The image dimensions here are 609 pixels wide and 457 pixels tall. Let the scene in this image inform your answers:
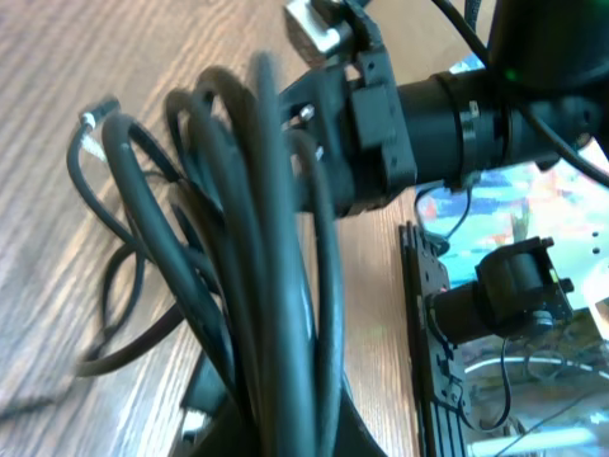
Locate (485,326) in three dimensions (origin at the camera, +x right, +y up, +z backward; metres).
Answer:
(0.187, -0.102, -0.426)

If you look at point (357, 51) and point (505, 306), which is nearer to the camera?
point (357, 51)

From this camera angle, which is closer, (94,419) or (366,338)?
(94,419)

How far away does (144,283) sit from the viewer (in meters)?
0.29

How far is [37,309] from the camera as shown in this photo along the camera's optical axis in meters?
0.23

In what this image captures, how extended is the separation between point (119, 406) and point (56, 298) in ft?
0.24

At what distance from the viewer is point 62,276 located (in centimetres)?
25.2

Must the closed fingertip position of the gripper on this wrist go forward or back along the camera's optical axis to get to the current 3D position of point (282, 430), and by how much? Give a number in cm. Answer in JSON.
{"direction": "back", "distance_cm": 3.2}

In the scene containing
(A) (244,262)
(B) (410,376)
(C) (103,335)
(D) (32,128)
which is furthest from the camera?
(B) (410,376)

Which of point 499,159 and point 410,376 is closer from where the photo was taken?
point 499,159

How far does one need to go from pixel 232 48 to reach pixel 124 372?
39.5cm

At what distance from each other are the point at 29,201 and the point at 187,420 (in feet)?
0.56

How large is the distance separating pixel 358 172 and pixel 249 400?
0.14 metres

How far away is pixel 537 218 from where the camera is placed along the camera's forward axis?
1.14 m

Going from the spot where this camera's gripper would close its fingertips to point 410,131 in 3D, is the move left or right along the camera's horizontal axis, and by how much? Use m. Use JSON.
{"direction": "right", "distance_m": 0.055}

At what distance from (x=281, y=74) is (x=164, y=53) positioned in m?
0.18

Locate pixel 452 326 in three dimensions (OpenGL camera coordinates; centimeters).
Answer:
(16.1, -10.7, -45.0)

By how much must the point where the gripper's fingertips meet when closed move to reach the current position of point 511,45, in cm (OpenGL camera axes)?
(9.6, 11.7, -9.1)

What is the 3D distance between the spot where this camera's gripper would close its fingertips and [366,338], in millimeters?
350

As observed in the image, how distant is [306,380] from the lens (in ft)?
0.22

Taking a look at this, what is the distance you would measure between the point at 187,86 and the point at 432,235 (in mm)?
380

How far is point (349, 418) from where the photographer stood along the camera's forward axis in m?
0.07

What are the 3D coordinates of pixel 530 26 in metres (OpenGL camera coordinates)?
(0.096, 0.085, -0.173)

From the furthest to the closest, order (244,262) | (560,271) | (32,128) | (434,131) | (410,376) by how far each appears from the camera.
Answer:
(410,376) > (560,271) > (32,128) > (434,131) > (244,262)

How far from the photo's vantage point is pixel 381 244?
0.54 meters

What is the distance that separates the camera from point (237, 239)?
8.0cm

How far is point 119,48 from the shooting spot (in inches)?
14.63
